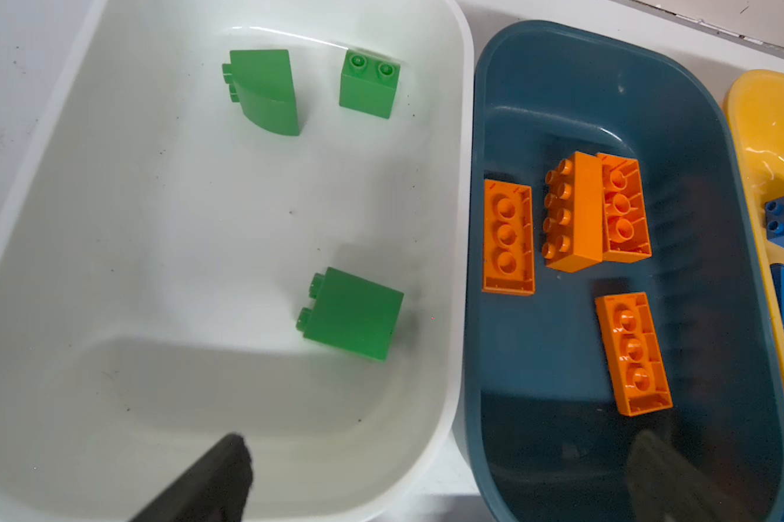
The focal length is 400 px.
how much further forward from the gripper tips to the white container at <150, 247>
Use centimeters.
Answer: 11.1 cm
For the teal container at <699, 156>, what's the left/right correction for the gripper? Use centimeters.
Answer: 16.9 cm right
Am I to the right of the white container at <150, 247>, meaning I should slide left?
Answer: Yes
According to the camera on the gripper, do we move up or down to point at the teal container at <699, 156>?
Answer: Up
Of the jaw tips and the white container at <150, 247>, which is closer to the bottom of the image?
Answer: The jaw tips
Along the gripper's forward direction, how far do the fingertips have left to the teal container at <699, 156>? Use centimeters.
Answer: 17.9 cm
